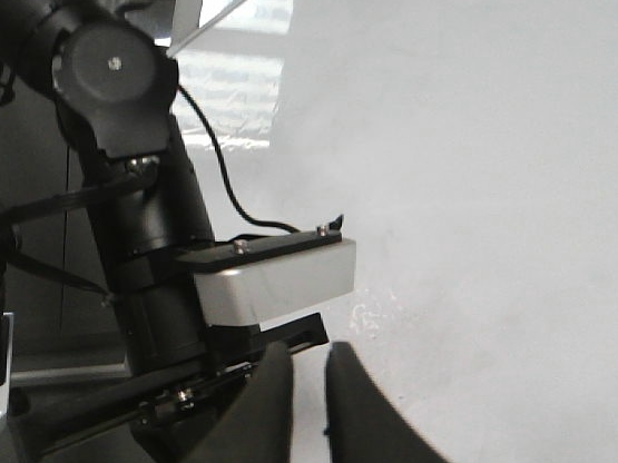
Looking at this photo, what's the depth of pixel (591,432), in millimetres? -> 305 millimetres
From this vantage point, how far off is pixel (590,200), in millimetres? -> 381 millimetres
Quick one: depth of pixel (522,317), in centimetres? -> 36.0 centimetres
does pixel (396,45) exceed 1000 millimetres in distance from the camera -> nope
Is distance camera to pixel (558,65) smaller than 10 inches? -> nope
